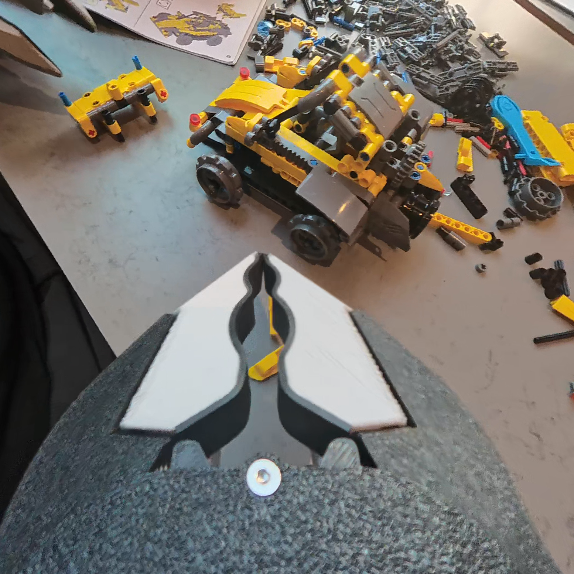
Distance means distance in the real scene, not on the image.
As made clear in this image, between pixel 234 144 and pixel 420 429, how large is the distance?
206 mm

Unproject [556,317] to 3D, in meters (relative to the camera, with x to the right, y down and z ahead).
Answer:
(0.206, 0.023, 0.247)

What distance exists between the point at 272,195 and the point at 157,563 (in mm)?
212

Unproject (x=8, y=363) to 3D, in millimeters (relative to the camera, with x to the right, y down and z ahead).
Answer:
(-215, 59, 213)

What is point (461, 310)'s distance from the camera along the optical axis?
0.236 m

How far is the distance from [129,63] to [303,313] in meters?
0.308

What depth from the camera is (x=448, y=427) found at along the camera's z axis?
2.62 inches

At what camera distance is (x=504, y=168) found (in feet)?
0.936

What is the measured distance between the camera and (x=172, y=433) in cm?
6.1

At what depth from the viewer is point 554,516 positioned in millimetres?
198

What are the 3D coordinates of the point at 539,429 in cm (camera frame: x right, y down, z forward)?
(16.9, 9.6, 21.5)

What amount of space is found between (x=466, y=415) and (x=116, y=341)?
191mm

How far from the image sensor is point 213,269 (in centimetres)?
21.3

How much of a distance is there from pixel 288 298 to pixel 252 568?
0.236 ft

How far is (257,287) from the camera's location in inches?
4.95

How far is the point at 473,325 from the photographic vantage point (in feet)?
0.764

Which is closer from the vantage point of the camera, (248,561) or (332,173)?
(248,561)

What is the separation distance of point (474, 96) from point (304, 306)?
0.306 meters

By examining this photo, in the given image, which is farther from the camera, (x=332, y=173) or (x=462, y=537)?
(x=332, y=173)

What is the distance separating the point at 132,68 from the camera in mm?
260
